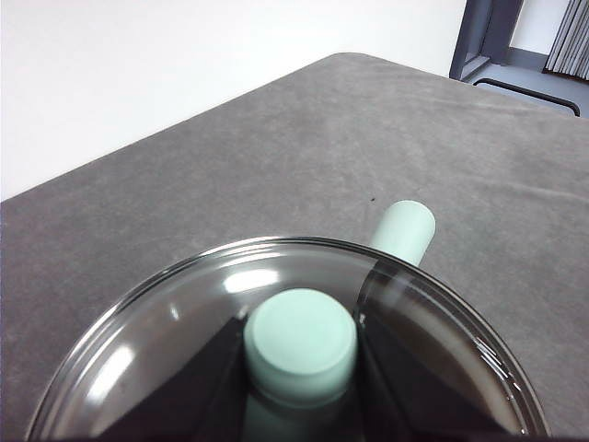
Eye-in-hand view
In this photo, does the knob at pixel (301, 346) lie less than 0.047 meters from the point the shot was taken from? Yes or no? No
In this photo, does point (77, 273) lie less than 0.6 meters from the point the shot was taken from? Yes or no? Yes
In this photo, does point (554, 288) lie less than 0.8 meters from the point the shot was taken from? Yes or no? Yes
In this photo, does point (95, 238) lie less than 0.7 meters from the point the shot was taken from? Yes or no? Yes
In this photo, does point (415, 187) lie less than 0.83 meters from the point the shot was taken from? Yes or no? Yes
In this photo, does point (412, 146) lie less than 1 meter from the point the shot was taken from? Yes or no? Yes
